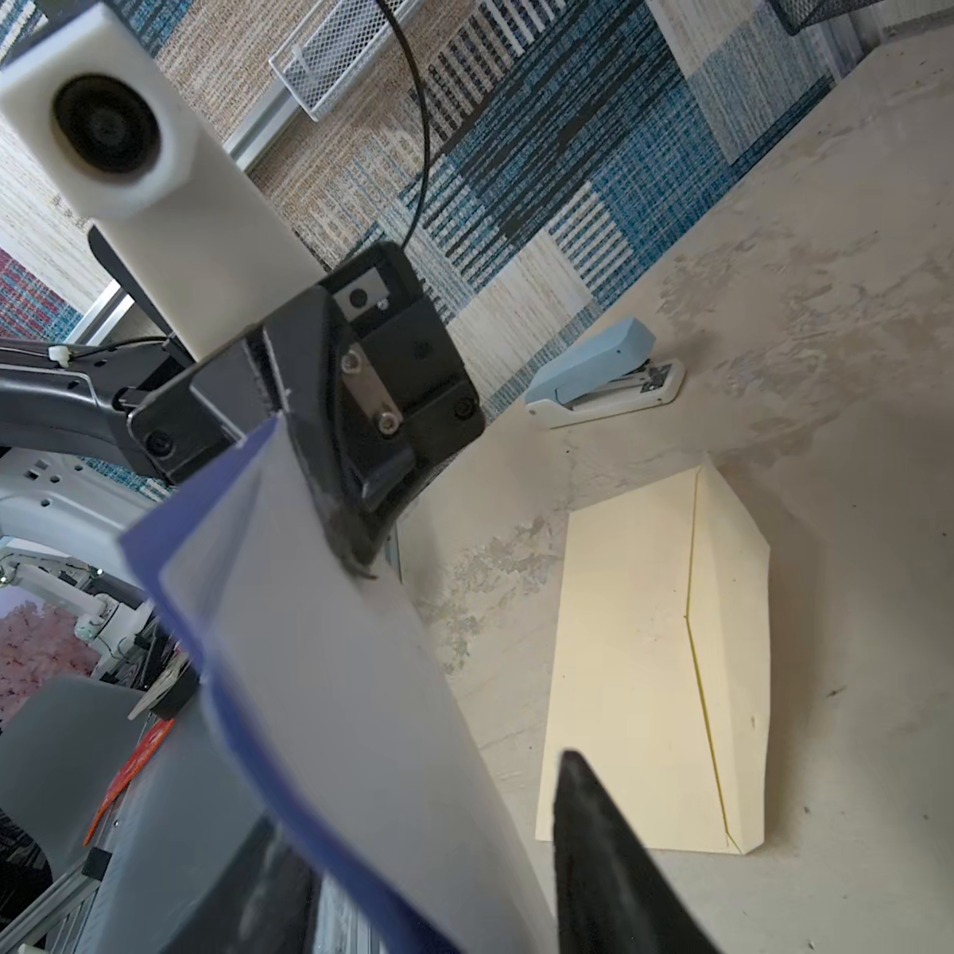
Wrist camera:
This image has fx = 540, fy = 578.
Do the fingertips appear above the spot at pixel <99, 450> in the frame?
No.
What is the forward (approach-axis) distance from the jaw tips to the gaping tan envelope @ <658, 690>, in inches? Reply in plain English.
The axial distance from the jaws to the gaping tan envelope @ <658, 690> is 6.2 in.
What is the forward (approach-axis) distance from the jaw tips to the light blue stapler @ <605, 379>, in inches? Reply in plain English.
The axial distance from the jaws to the light blue stapler @ <605, 379> is 15.3 in.
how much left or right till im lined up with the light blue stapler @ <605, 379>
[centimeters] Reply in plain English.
The left/right displacement of the light blue stapler @ <605, 379> relative to the tool tip is 13.9 cm to the right.
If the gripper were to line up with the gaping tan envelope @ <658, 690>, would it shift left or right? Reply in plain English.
In the photo, the gaping tan envelope @ <658, 690> is found to the right of the gripper.
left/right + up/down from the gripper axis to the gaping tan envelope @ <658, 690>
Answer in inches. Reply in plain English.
In the end effector's frame, pointing the fingers straight at the gaping tan envelope @ <658, 690> calls for a shift of 4.7 in to the right and 5.8 in down.
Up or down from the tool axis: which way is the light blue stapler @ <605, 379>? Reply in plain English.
In the gripper frame, the vertical direction toward the light blue stapler @ <605, 379> is down.
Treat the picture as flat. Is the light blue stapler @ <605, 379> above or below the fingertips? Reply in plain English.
The light blue stapler @ <605, 379> appears above the fingertips in the picture.
